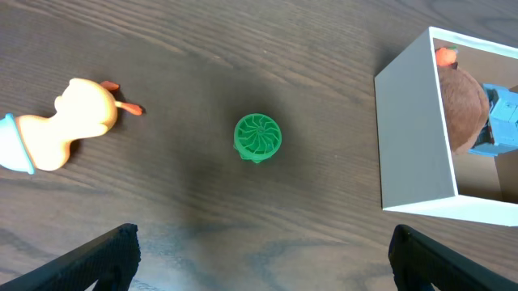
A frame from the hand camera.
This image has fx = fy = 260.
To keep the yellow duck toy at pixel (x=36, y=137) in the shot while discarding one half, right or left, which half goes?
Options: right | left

right

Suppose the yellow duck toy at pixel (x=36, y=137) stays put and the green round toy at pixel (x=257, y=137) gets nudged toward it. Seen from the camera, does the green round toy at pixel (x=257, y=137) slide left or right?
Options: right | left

left

